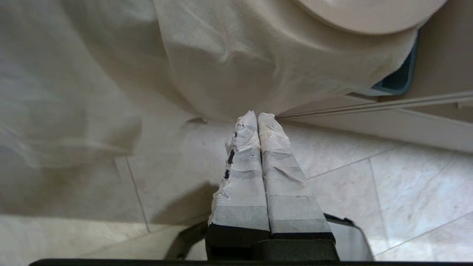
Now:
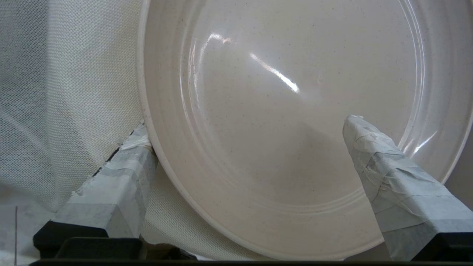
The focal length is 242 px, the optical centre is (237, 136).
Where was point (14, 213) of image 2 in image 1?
[135, 193]
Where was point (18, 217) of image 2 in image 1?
[139, 195]
